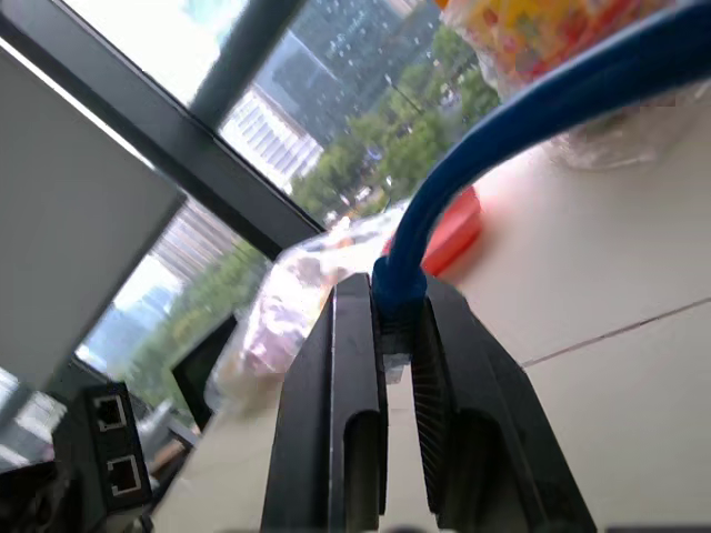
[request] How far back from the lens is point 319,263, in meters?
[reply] About 0.551 m.
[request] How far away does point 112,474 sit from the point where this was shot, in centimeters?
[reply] About 17.3 cm.
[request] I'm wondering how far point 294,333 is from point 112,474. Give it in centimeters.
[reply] About 36.5 cm.
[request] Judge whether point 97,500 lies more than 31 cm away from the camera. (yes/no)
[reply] No.
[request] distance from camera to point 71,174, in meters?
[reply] About 1.355 m.
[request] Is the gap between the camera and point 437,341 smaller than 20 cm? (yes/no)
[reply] Yes.
